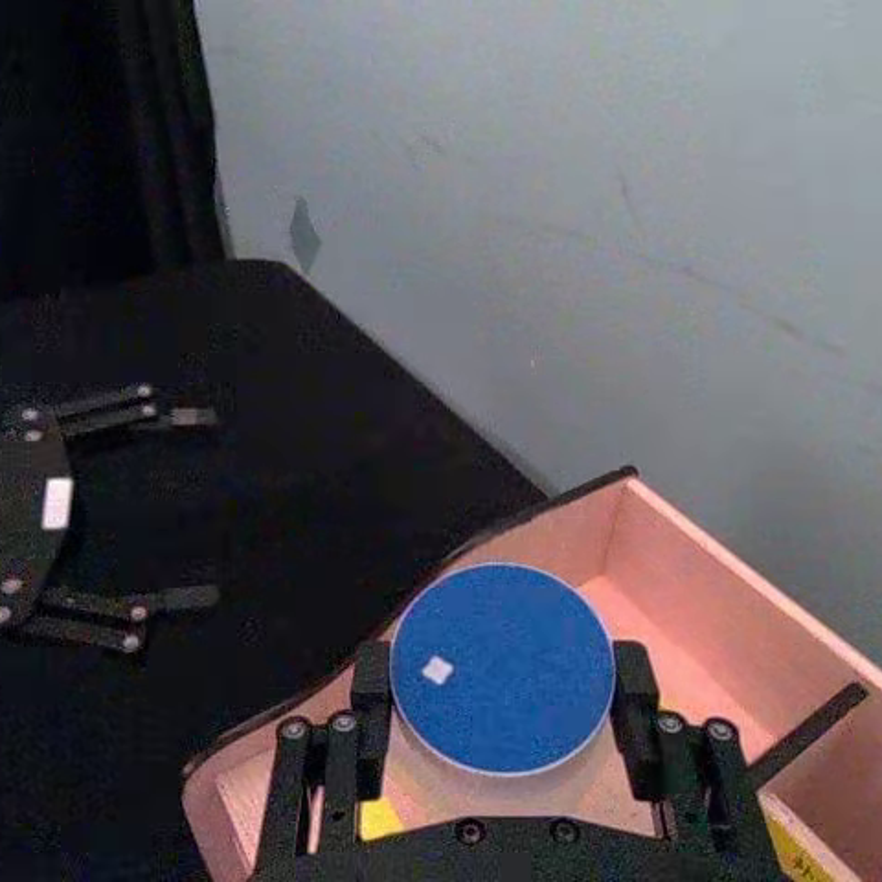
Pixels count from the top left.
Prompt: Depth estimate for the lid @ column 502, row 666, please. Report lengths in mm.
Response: ~151 mm

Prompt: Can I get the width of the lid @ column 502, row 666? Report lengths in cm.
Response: ~4.7 cm

